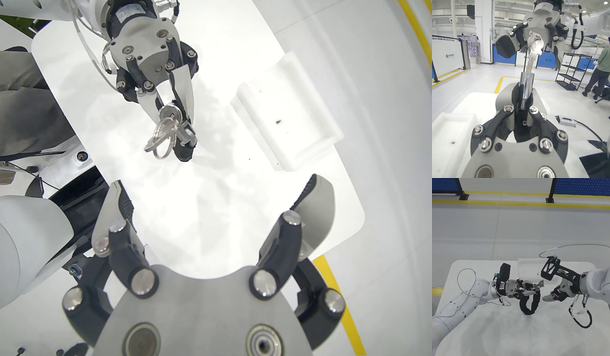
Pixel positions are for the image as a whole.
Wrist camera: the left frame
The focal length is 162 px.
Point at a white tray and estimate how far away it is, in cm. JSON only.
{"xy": [297, 112], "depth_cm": 41.8}
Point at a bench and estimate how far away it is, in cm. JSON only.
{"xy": [236, 51], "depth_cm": 41.4}
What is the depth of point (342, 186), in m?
0.454
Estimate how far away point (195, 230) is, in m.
0.467
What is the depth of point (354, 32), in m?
0.962
